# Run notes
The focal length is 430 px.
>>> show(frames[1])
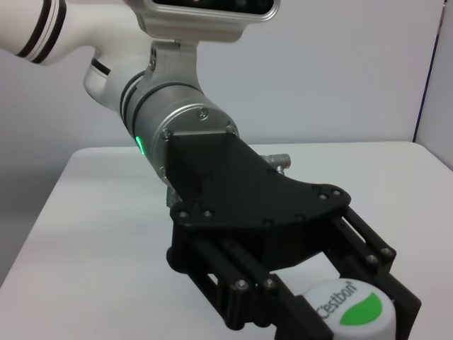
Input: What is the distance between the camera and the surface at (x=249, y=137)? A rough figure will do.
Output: 76 cm
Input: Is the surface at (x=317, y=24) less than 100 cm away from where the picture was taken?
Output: yes
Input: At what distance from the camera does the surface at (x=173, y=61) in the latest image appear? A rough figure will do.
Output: 29 cm
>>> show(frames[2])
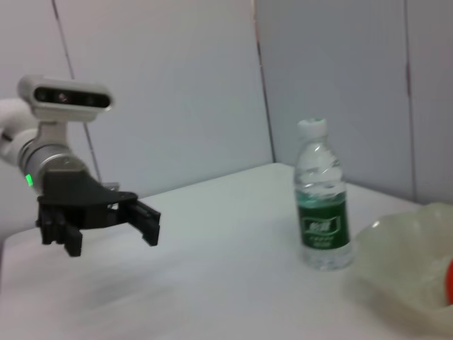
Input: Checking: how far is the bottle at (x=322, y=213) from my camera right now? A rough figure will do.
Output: 49 cm
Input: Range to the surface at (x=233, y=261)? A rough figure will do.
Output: 57 cm
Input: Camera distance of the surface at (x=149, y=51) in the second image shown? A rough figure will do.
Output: 85 cm
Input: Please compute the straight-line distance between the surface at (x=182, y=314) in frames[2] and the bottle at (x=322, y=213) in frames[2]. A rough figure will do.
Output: 19 cm
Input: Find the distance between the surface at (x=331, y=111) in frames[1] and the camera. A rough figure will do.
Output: 74 cm
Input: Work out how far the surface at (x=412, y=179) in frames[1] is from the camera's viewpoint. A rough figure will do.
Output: 64 cm
